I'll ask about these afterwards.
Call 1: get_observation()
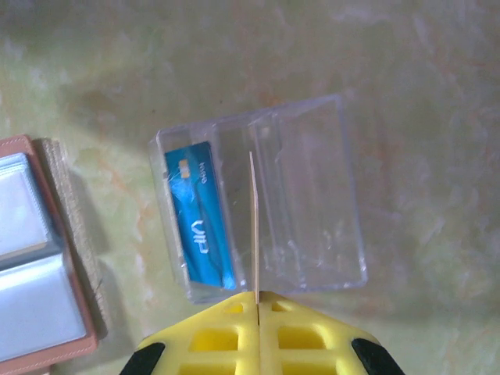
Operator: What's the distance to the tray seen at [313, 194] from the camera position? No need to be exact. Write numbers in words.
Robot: Two hundred twenty-three millimetres.
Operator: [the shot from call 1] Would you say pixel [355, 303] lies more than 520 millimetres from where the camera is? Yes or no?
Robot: No.
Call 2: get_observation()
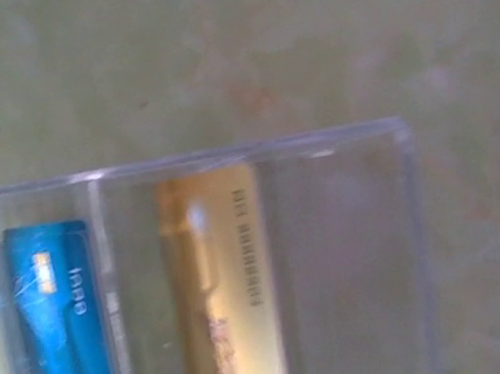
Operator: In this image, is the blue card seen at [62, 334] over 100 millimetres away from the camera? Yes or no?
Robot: Yes.
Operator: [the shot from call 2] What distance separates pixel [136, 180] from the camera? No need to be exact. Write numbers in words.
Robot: One hundred sixty-nine millimetres.
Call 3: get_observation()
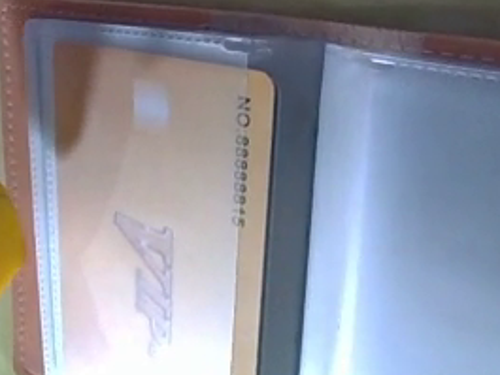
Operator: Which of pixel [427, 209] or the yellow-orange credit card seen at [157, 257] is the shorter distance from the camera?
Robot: Pixel [427, 209].
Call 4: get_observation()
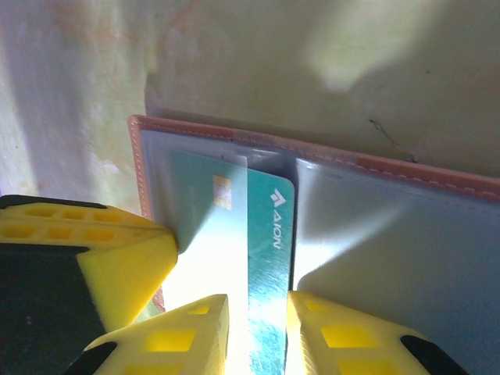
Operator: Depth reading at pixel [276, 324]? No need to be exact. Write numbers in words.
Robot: One hundred seven millimetres.
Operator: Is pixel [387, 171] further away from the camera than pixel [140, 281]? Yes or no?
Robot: No.
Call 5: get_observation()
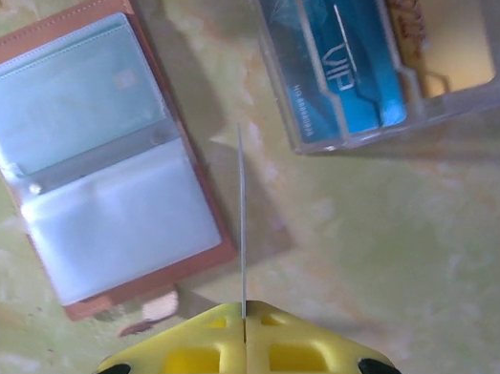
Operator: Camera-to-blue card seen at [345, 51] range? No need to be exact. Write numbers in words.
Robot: One hundred seventy-two millimetres.
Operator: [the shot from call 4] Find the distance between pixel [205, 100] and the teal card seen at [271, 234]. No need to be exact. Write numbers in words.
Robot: Fifty-one millimetres.
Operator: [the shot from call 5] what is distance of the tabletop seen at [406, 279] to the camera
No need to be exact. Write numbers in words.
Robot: Two hundred thirty millimetres.
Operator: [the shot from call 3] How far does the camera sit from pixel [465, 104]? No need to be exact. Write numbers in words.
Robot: One hundred eleven millimetres.
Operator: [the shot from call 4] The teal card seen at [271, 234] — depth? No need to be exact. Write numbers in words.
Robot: Ninety-six millimetres.
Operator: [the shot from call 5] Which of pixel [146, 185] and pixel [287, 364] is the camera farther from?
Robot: Pixel [146, 185].
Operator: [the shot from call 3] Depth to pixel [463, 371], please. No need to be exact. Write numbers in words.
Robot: One hundred twenty-two millimetres.
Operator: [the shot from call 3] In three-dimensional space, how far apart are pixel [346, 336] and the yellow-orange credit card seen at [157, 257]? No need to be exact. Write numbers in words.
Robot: Forty-two millimetres.
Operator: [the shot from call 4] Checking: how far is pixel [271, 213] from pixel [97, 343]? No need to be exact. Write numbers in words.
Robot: Fifty-five millimetres.
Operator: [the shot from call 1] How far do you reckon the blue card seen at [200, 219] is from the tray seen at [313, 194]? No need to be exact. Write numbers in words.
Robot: Eighty-six millimetres.
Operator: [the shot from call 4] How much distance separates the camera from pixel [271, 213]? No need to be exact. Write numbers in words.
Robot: Ninety-three millimetres.
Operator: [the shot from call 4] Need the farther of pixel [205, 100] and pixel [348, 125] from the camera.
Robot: Pixel [205, 100].
